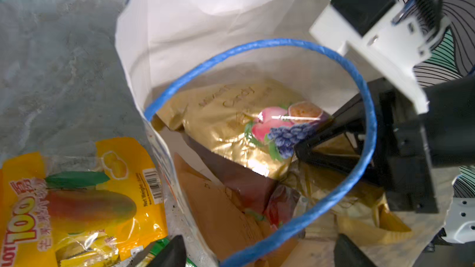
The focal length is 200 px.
From the camera's viewpoint, on which side of the mango packet located at x=72, y=216 is the gold candy packet located at x=226, y=124 not located: right or left?

left

Which side of the frame, left or right, would you cut away to lose the mango packet located at x=72, y=216 while keeping the gold candy packet located at x=226, y=124?

left

